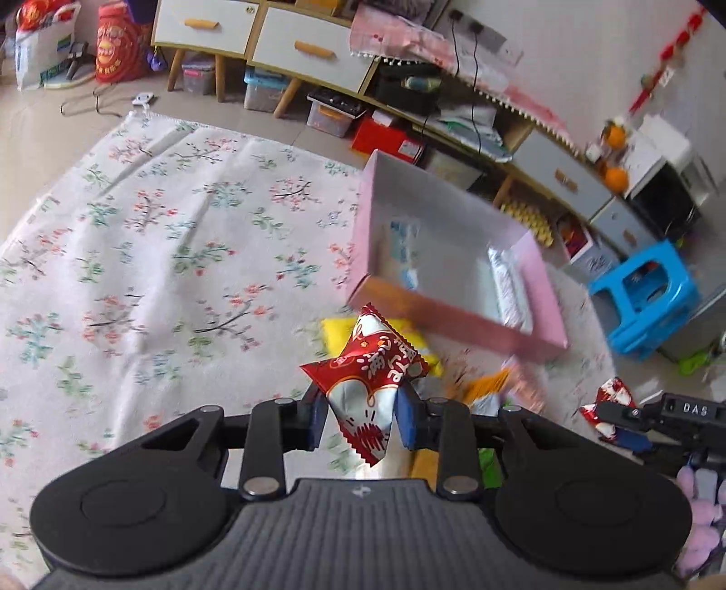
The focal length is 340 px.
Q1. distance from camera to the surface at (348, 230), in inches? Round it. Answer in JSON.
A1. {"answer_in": 13}

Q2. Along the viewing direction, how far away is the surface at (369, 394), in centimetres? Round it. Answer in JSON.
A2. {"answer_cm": 13}

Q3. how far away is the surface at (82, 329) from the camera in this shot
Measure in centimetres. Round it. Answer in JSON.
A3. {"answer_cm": 18}

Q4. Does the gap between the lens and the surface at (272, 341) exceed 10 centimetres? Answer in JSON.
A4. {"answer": true}

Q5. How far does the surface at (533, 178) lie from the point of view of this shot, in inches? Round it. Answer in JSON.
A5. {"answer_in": 40}

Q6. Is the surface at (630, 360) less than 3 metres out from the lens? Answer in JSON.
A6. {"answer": true}

